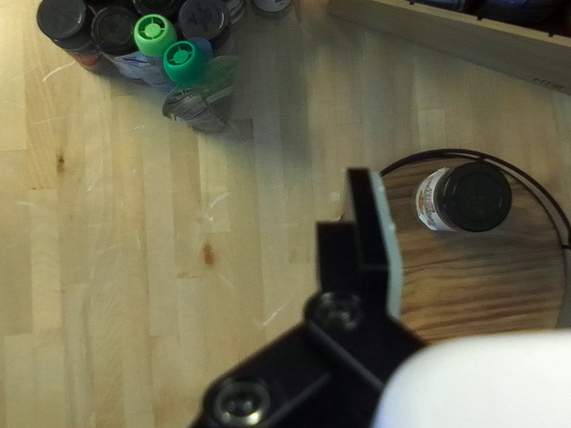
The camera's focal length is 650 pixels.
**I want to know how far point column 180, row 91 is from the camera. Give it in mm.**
517 mm, roughly.

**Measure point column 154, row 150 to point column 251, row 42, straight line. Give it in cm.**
roughly 14.7 cm

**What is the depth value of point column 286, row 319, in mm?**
Close to 641 mm.

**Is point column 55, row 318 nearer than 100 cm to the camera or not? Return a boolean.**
True

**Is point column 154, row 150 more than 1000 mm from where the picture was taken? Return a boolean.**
False

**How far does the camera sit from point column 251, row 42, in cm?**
It's 64.9 cm away.

